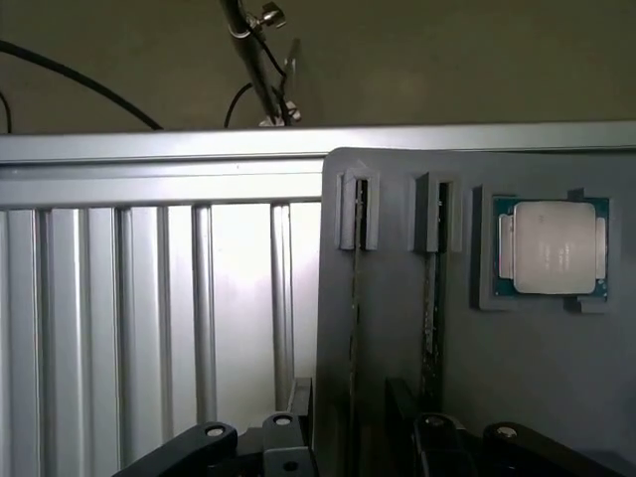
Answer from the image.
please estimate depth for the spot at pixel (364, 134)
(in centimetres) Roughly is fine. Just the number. 20
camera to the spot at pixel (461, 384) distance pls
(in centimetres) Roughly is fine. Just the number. 19
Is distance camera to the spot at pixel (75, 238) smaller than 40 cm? Yes.
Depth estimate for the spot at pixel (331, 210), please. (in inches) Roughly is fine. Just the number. 7
